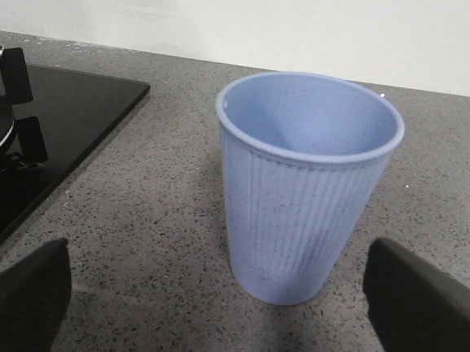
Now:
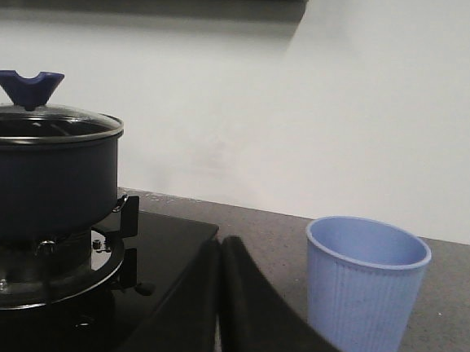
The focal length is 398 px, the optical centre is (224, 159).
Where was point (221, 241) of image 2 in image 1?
[151, 103]
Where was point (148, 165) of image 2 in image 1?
[64, 5]
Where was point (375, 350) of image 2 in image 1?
[306, 262]
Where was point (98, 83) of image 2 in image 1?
out of view
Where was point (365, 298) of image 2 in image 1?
[292, 202]
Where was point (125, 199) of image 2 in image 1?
[0, 53]
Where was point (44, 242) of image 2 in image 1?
out of view
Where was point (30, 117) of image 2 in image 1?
out of view
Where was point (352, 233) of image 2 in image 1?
[295, 97]
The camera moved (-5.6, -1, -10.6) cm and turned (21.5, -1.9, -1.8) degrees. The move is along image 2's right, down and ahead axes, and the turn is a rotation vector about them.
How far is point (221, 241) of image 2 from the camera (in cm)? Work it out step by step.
In image 1: (151, 103)
Lens distortion: small
With the camera's turn undone = (151, 103) rotated by (-21.5, 1.9, 1.8) degrees = (163, 252)
Parallax in x = 163 − 221 = -58 px
Pixels from centre = 163 − 224 = -61 px
Depth = (focal length × move right − pixels from centre × move ahead) ÷ parallax = (398 × (-5.6) − (-61) × (-10.6)) ÷ (-58) = (-2228.8 − 646.6) ÷ (-58) = -2875.4 ÷ (-58) = 49.6 cm
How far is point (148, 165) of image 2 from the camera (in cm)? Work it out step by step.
In image 1: (64, 5)
Lens distortion: small
With the camera's turn undone = (64, 5) rotated by (-21.5, 1.9, 1.8) degrees = (92, 158)
Parallax in x = 92 − 148 = -56 px
Pixels from centre = 92 − 224 = -132 px
Depth = (focal length × move right − pixels from centre × move ahead) ÷ parallax = (398 × (-5.6) − (-132) × (-10.6)) ÷ (-56) = (-2228.8 − 1399.2) ÷ (-56) = -3628 ÷ (-56) = 64.8 cm
